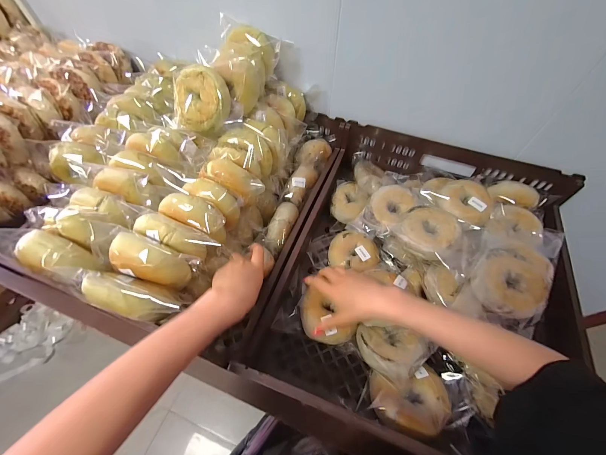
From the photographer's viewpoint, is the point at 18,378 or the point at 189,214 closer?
the point at 189,214

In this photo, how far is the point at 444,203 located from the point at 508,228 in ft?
0.414

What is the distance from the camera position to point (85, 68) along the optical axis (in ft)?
1.975

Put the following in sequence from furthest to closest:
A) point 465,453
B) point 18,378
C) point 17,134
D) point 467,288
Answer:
point 18,378
point 17,134
point 467,288
point 465,453

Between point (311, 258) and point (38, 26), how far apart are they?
938 millimetres

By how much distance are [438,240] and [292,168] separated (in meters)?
0.339

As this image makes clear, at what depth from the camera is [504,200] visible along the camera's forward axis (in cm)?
54.2

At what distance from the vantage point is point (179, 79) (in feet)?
1.484

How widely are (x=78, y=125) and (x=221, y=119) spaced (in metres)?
0.287

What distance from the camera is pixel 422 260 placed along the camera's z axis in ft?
1.476

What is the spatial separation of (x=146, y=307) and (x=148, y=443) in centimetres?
117.5

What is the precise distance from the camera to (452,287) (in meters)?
0.430

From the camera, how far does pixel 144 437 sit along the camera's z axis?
3.465ft

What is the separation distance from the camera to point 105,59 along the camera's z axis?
0.627 m

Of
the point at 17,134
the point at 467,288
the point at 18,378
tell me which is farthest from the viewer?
the point at 18,378

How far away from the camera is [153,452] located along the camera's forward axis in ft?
3.495

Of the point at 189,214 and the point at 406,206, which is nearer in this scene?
the point at 189,214

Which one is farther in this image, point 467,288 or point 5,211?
point 5,211

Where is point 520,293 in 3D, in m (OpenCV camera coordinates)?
(0.333, 0.102, 0.397)

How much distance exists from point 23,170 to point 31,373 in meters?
1.329

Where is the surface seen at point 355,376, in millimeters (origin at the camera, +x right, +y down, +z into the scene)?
(86, 245, 426)

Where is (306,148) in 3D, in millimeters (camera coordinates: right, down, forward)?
(7, -181, 594)

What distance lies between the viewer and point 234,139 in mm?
471
